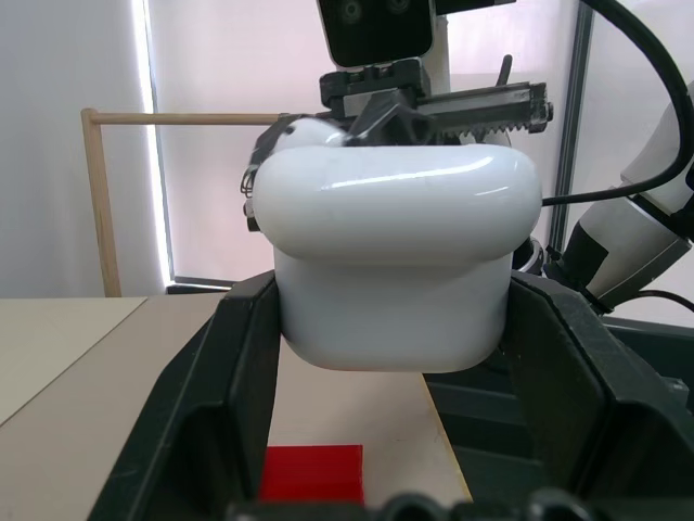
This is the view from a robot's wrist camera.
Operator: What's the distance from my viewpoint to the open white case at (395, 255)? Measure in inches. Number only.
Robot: 3.1
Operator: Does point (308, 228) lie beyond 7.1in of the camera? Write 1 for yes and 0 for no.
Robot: 0
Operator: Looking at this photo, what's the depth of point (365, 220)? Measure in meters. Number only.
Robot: 0.074
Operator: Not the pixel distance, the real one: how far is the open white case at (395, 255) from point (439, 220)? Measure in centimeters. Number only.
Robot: 1.0
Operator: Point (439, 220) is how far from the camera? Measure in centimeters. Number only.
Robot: 7.3
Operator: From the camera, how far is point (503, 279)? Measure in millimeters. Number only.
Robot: 86
